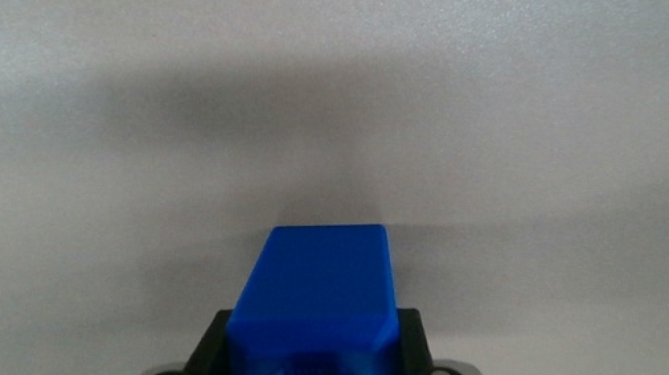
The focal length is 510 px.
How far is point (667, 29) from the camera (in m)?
0.179
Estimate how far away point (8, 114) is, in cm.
19.0
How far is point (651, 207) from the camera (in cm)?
19.3
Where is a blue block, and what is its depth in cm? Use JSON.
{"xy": [314, 332], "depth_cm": 12.8}
